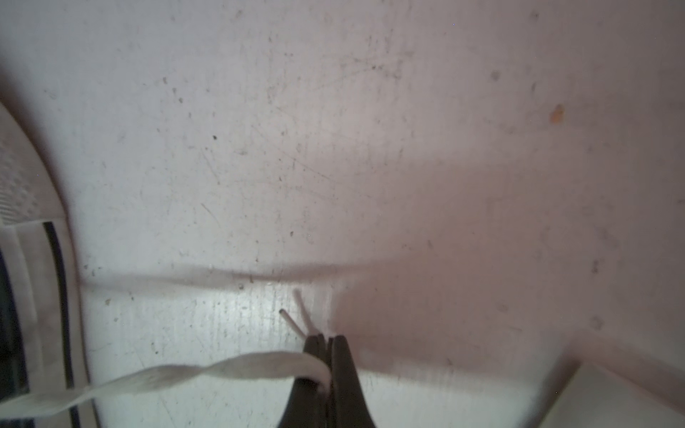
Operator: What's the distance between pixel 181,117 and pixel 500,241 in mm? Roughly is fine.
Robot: 144
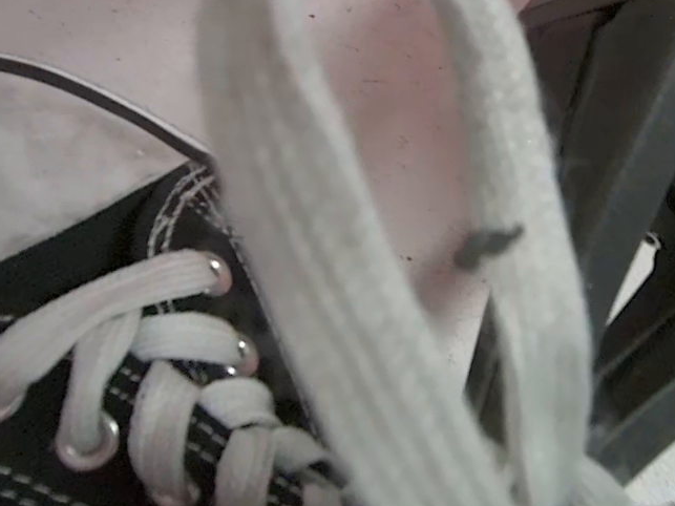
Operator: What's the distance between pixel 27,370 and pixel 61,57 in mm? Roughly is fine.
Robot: 101
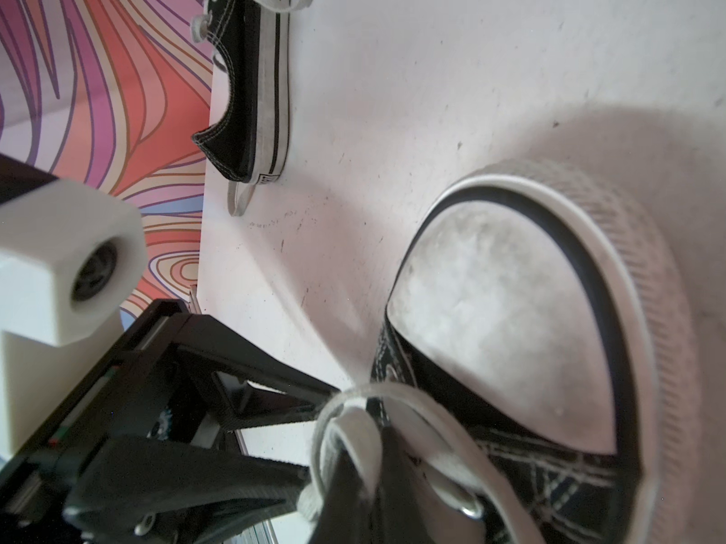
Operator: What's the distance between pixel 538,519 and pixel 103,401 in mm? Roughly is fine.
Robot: 149
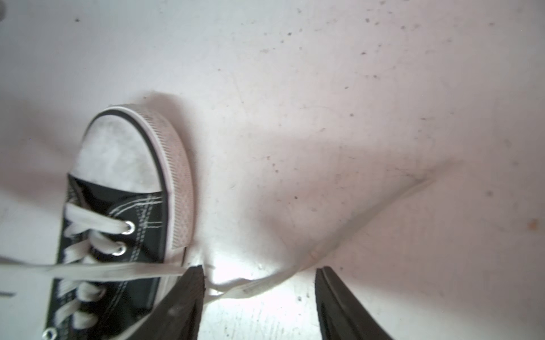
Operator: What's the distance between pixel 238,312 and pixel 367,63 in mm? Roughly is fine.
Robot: 190
